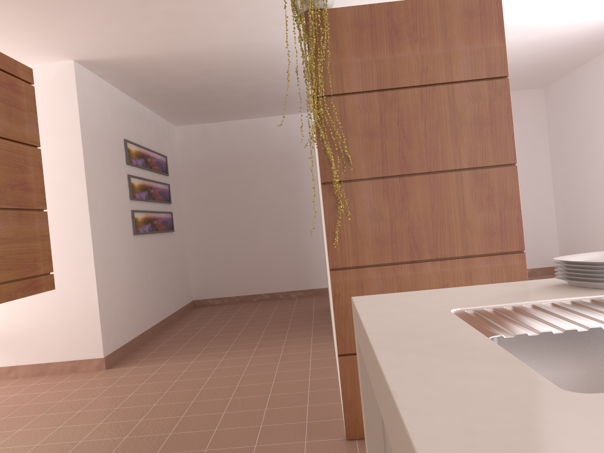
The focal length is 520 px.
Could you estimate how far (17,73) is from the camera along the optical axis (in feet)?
8.77

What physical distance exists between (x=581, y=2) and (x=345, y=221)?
304 cm

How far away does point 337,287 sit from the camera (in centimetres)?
242

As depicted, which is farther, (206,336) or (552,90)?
(552,90)

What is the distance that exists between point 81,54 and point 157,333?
2875 millimetres

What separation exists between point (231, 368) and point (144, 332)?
1.65 meters

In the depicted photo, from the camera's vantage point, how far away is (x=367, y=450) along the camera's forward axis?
4.79 feet

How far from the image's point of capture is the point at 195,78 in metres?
5.00

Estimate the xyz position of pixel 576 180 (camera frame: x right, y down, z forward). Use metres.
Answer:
(3.35, -0.56, 6.38)

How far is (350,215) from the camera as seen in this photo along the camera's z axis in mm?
2417

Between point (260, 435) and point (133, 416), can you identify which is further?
point (133, 416)

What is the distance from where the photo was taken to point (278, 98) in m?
6.16

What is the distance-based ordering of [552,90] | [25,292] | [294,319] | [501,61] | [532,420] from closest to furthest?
[532,420]
[501,61]
[25,292]
[294,319]
[552,90]

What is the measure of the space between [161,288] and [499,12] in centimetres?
460

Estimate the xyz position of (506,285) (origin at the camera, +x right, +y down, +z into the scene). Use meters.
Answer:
(0.58, 0.17, 1.48)

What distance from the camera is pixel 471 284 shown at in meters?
2.40

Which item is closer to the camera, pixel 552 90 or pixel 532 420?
pixel 532 420

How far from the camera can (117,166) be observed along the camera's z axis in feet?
16.1

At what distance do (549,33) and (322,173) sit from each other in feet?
11.4

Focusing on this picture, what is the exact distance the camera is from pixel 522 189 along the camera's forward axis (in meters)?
7.04

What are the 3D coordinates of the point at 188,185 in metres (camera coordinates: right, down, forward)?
(-1.56, -0.56, 7.19)

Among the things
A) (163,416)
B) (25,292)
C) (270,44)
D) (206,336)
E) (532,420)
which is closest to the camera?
(532,420)

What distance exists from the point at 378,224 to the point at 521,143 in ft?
17.8
